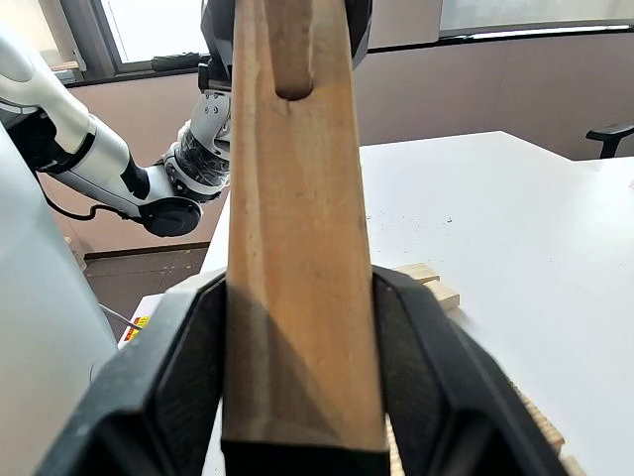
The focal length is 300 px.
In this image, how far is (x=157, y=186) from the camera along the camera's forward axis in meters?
0.363

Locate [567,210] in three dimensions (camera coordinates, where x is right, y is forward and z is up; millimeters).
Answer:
(416, 491, 73)

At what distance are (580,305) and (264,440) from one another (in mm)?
400

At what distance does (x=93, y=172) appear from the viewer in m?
0.305

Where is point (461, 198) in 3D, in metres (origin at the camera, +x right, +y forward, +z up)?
(0.276, 0.560, 0.105)

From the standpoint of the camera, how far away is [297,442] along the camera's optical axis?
0.072m

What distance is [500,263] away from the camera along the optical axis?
0.402m

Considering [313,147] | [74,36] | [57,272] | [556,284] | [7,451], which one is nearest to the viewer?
[313,147]

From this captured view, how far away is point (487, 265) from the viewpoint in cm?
40.3

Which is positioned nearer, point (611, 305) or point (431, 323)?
point (431, 323)

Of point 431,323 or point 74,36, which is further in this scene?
point 74,36

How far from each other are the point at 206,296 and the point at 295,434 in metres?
0.040

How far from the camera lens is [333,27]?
11.4 cm

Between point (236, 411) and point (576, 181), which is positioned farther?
point (576, 181)

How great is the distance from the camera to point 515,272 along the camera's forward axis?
38.6 centimetres

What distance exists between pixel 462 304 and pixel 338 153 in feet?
1.034

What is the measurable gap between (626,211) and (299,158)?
0.629 metres

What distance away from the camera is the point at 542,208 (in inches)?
19.88

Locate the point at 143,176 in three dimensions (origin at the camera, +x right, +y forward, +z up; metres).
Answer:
(-0.196, 0.349, 0.092)

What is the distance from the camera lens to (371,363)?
78mm

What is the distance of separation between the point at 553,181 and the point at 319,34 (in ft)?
2.170

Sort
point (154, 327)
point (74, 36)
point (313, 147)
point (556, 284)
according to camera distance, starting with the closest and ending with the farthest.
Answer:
point (154, 327), point (313, 147), point (556, 284), point (74, 36)

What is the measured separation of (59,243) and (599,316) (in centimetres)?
52.9
